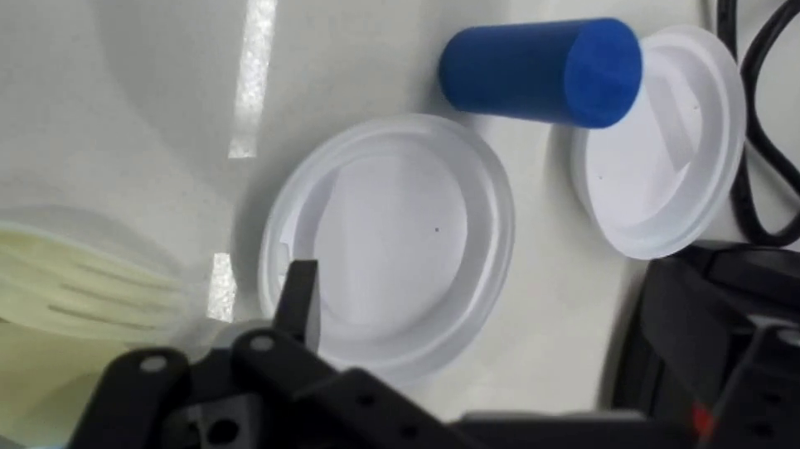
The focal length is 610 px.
Along its longest axis, the blue cylinder seen at (554, 71) measures 2.6 in.
Width-wise, the blue cylinder seen at (554, 71) comes in at 1.1 in.
Along the camera's viewing axis, the blue cylinder seen at (554, 71) is 6.3 in out.
